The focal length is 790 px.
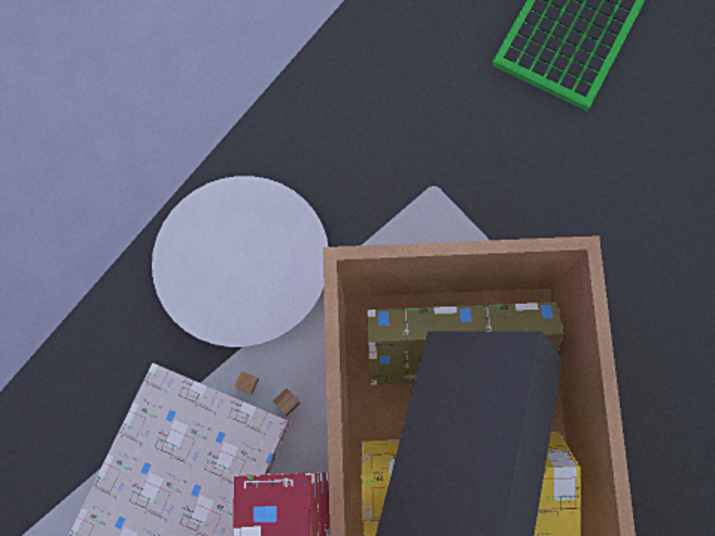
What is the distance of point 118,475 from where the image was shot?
0.829 meters

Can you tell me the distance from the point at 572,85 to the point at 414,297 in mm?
323

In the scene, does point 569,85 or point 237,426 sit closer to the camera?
point 237,426

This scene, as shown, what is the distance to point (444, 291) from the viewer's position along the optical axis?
0.887m

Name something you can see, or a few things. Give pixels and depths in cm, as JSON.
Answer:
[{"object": "box", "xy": [472, 454], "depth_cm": 67.9}, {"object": "plate", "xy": [240, 261], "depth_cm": 91.1}, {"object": "book", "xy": [167, 498], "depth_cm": 82.2}]

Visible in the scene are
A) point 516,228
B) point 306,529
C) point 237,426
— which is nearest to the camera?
point 306,529

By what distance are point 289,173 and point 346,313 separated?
18.4 cm

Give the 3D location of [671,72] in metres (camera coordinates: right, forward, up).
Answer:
(0.389, 0.962, 0.243)

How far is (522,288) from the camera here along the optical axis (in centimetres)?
88.7

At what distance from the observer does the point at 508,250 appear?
2.410ft

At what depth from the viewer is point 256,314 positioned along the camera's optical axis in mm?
891

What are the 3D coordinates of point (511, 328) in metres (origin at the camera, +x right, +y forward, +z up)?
(0.155, 0.791, -0.061)

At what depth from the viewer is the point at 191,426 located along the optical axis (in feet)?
2.752

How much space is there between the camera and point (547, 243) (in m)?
0.735

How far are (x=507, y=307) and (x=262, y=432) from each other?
286 mm

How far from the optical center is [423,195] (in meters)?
0.929

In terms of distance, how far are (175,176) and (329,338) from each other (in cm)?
106.2
